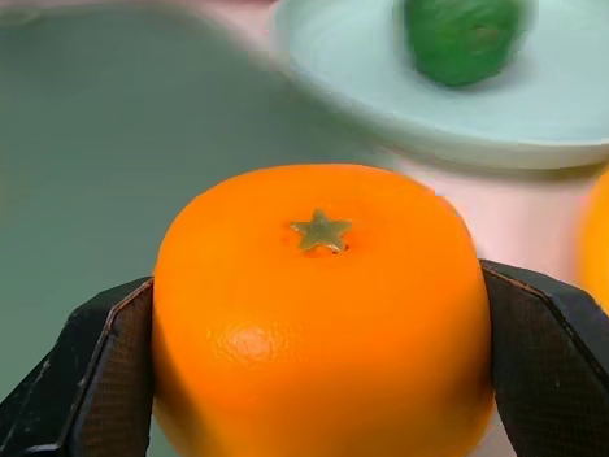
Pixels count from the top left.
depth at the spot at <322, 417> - 7.4 centimeters
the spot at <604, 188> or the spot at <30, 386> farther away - The spot at <604, 188>
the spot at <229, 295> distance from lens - 7.9 centimeters
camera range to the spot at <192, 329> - 7.8 centimeters
